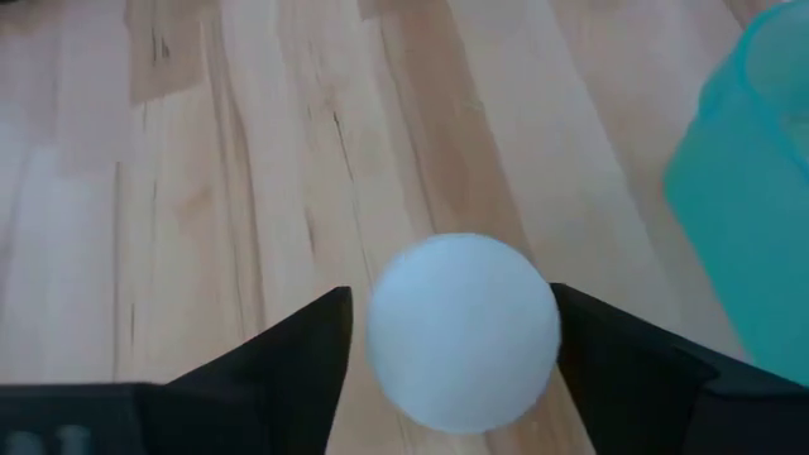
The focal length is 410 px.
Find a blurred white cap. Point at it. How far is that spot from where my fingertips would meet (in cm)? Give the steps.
Where the fingertips would meet: at (446, 302), depth ≈ 11.0 cm
Blurred white cap: at (462, 331), depth ≈ 8.6 cm
Ahead = object depth - fingertip depth = 8.6 - 11.0 = -2.4 cm
Right of the fingertips ≈ 0.1 cm
Down from the fingertips ≈ 0.2 cm
Straight-line distance = sqrt(ahead^2 + right^2 + down^2) = sqrt((-2.4)^2 + 0.1^2 + 0.2^2) = 2.4 cm
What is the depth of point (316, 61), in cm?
20.4
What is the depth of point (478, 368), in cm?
8.4
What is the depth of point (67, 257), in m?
0.197
